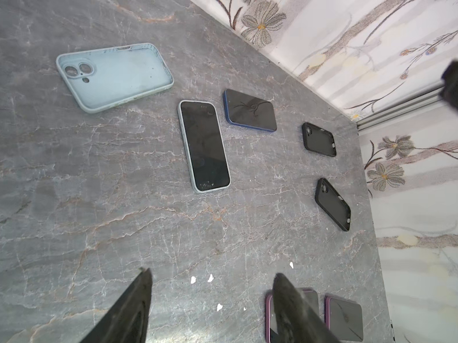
Prompt: If you were aiming the camera, would you swing it left or right to put the pale blue case at 130,73 dead centre?
Response: Left

Prompt: Would it be wrong to say the pale blue case at 130,73 is in the left half of the picture?
Response: No

Prompt: Would telling the robot to swing its gripper leftward in the camera frame send it toward it or away from it, with respect to the blue-edged dark phone at 249,112?
Response: Away from it

